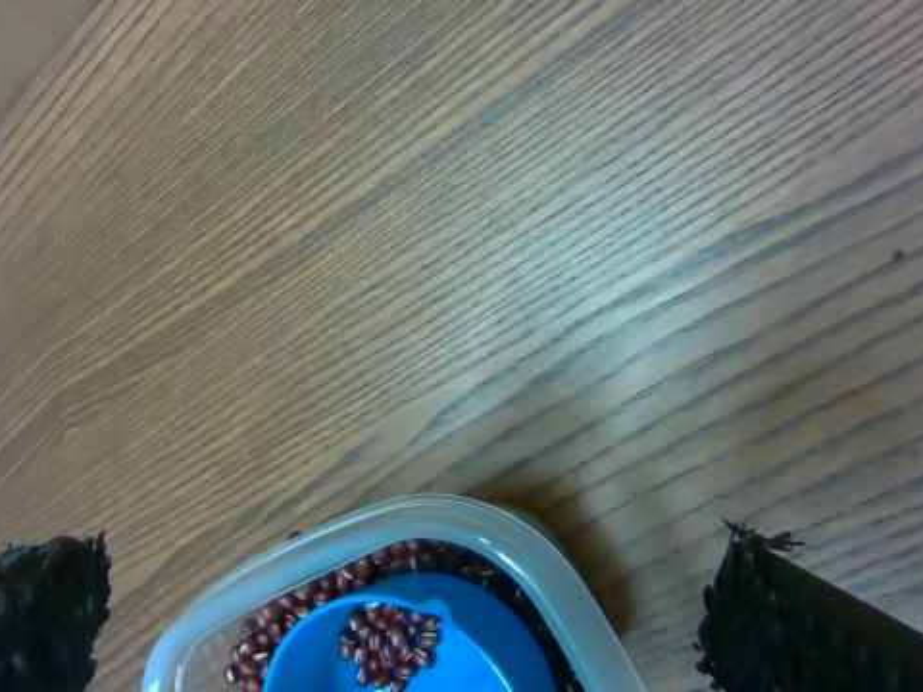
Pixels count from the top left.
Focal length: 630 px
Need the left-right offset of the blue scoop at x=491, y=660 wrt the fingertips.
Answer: 20 millimetres right.
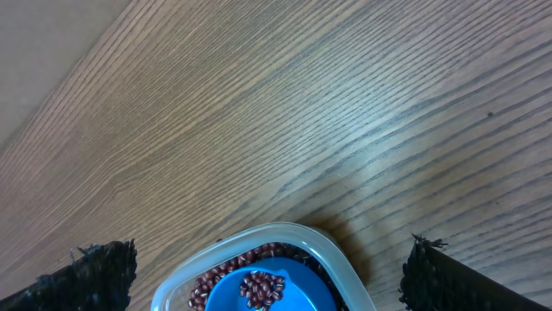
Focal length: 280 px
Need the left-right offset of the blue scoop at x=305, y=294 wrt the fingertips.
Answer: 19 millimetres right.
